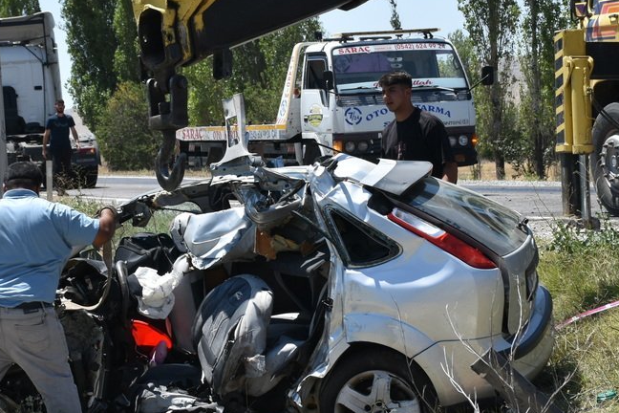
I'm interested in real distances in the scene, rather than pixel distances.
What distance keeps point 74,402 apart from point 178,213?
1.79 m

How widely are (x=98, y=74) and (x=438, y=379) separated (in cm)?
4151

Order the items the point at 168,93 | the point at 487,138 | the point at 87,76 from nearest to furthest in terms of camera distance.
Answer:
1. the point at 168,93
2. the point at 487,138
3. the point at 87,76

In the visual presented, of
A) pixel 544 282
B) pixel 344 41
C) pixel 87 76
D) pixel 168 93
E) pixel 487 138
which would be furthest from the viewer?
pixel 87 76

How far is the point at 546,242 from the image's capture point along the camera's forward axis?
435 inches

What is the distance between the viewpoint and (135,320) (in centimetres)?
738

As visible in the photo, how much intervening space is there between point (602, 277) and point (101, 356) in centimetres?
443

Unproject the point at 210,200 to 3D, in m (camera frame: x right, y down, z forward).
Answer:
(-0.62, -0.04, 7.49)

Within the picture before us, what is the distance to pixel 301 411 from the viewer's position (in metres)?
6.39

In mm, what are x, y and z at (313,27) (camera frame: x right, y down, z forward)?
(123, -5258, 35194)

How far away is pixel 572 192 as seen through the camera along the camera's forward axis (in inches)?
506

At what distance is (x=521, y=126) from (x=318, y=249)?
27.7m

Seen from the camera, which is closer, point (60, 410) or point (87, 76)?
point (60, 410)

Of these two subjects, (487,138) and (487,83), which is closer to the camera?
(487,83)

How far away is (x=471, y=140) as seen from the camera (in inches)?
728

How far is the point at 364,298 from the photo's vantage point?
632 centimetres

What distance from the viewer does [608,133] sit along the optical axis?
43.2 feet

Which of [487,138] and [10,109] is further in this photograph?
[487,138]

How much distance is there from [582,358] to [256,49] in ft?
97.8

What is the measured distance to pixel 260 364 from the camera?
6.45 m

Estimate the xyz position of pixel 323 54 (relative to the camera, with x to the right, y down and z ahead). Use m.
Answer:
(0.21, -2.33, 18.50)

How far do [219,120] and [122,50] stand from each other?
1039cm

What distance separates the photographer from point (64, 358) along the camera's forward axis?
6.58 metres
